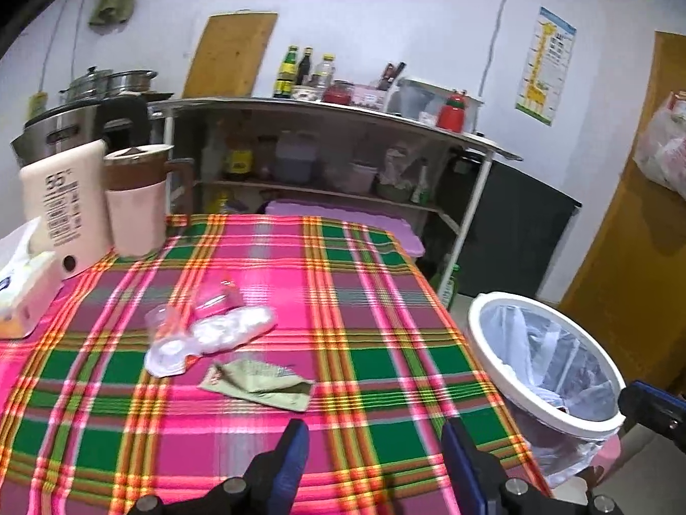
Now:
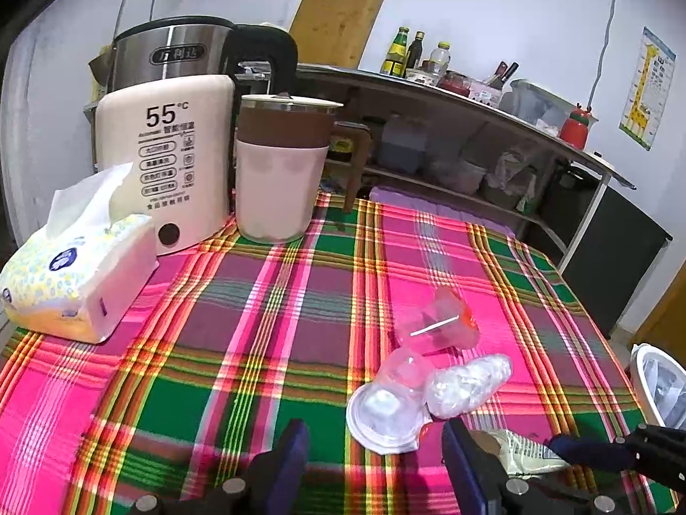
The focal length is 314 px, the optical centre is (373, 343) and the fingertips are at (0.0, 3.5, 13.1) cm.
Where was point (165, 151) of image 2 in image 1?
[61, 205]
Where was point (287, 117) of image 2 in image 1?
[133, 167]
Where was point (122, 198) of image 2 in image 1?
[37, 240]
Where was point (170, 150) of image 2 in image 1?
[64, 203]
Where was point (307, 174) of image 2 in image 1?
[150, 205]
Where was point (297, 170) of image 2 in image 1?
[141, 203]
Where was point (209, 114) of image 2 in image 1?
[87, 173]
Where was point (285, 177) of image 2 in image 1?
[133, 210]
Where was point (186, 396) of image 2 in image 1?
[66, 356]
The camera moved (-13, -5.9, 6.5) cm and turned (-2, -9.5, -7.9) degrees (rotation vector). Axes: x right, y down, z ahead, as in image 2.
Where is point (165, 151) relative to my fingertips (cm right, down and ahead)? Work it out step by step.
In image 1: (61, 205)
Lens distortion: too large to triangulate
Estimated depth ≈ 17.1 cm
Right of the camera ≈ -16.4 cm
Down from the camera ≈ -15.2 cm
From the fingertips = (right, down, depth) - fingertips = (-16.4, -15.2, 17.1) - (0.0, 3.5, 13.1) = (-16.4, -18.7, 4.0) cm
Would the fingertips close on that exact spot? no
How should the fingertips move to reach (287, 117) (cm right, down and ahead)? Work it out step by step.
In image 1: (133, 167)
Lens distortion: too large to triangulate
Estimated depth ≈ 18.9 cm
Right of the camera ≈ -6.7 cm
Down from the camera ≈ -17.5 cm
From the fingertips = (right, down, depth) - fingertips = (-6.7, -17.5, 18.9) - (0.0, 3.5, 13.1) = (-6.7, -21.0, 5.8) cm
Would the fingertips close on that exact spot? no
